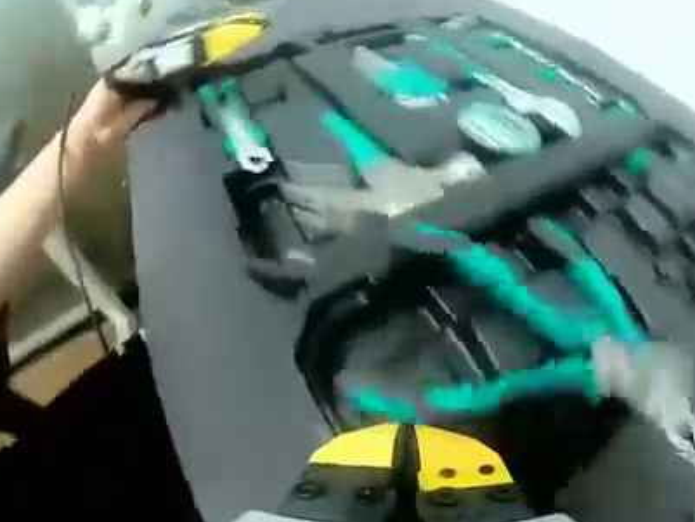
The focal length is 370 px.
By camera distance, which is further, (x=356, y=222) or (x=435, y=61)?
(x=435, y=61)

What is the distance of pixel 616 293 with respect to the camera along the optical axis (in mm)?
142

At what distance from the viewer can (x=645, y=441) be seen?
0.325ft

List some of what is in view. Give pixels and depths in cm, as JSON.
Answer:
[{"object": "open toolbox", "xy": [234, 344], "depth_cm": 17.8}]

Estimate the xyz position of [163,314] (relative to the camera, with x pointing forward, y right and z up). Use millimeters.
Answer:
(194, -109, -31)

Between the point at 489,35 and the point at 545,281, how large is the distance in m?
0.33

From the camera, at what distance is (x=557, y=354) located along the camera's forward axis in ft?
0.43

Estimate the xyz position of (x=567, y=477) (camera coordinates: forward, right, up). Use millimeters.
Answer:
(100, 77, -82)

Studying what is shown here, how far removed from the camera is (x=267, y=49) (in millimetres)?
323

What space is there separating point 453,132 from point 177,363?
0.21m

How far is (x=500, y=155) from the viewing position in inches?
7.96

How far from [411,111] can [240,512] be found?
0.26 m

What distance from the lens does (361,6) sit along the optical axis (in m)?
0.47

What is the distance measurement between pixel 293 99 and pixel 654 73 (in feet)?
1.84

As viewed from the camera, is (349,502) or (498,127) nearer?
(349,502)

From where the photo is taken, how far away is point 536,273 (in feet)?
0.54

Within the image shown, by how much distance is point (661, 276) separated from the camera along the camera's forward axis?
0.14m

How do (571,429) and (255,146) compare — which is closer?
(571,429)
